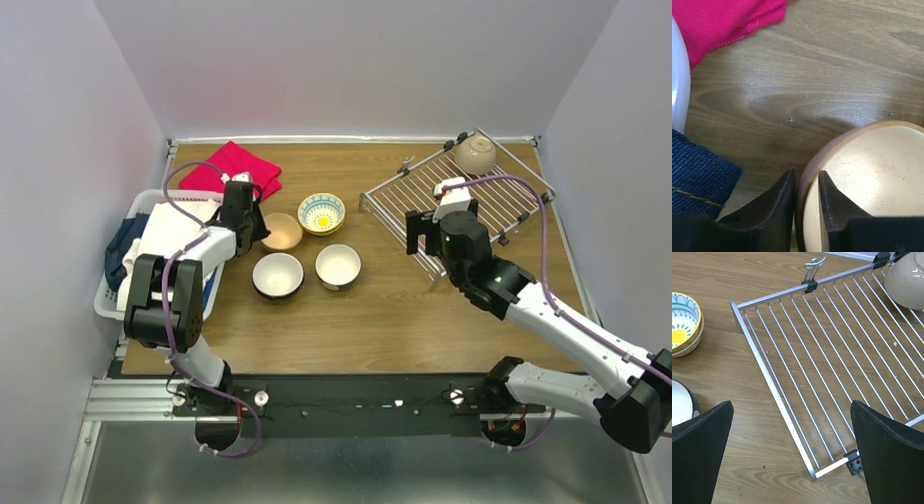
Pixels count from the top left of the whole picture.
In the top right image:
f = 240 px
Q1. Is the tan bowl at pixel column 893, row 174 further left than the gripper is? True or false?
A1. False.

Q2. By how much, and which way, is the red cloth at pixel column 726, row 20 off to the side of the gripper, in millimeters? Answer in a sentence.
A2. For the fingers to line up with the red cloth at pixel column 726, row 20, the hand should shift 50 mm left.

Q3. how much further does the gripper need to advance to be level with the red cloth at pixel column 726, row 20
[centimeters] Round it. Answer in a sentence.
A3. The gripper's remaining advance to be level with the red cloth at pixel column 726, row 20 is 7 cm.

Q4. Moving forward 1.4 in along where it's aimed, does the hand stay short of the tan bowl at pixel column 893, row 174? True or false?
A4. False.

